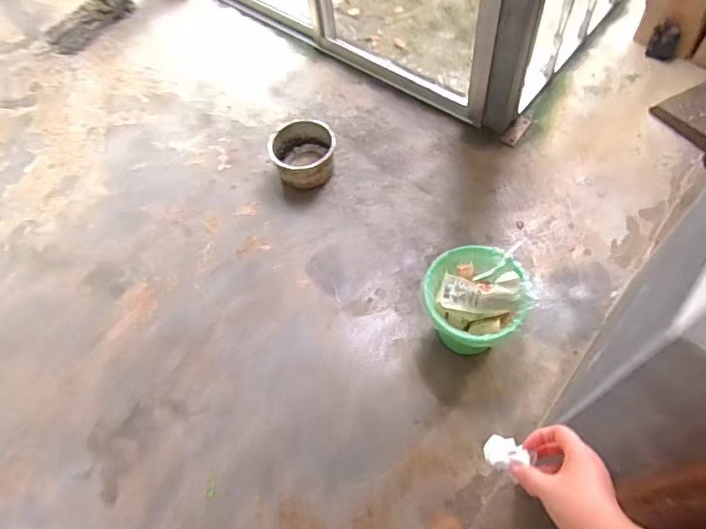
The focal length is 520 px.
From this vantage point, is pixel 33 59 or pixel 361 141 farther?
pixel 33 59

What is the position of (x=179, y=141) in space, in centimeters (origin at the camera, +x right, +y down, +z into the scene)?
(-61.7, -44.0, 184.9)

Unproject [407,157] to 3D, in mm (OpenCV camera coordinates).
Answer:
(182, -359, 1746)

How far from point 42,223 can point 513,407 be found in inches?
63.73

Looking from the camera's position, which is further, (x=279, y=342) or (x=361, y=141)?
(x=361, y=141)

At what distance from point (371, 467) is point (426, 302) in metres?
0.444

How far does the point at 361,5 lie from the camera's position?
2.207 m

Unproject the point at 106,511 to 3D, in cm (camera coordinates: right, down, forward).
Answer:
(-61.3, 61.4, 129.0)

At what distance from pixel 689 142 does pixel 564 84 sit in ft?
1.484

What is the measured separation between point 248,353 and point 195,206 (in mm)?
570

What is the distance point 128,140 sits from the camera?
6.158 ft

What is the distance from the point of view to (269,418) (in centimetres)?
137.0

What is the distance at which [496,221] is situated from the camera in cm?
160.8

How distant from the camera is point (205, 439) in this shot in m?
1.362

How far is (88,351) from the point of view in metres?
1.482

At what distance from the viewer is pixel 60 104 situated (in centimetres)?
200.3

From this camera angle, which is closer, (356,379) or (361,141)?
(356,379)

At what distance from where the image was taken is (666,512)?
74.2cm

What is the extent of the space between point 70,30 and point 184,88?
0.672 m

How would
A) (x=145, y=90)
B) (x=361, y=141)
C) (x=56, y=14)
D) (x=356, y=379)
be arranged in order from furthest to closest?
(x=56, y=14) → (x=145, y=90) → (x=361, y=141) → (x=356, y=379)

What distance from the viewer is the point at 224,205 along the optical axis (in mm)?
1720

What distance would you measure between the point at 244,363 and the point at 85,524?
54.0 centimetres

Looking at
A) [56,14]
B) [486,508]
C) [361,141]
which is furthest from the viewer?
[56,14]
